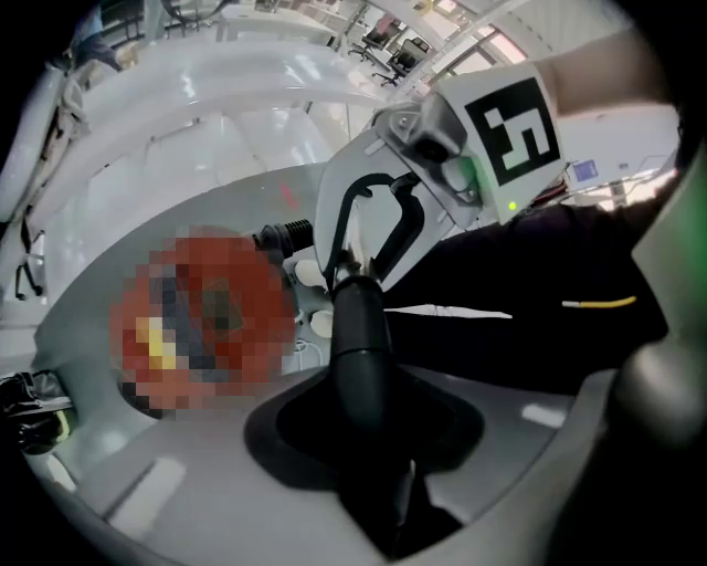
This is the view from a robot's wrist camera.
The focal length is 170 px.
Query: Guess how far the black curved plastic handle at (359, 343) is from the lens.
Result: Close to 9.2 centimetres.
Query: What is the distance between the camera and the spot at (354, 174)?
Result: Its depth is about 9.3 centimetres.
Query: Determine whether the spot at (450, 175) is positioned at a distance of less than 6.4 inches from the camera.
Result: yep
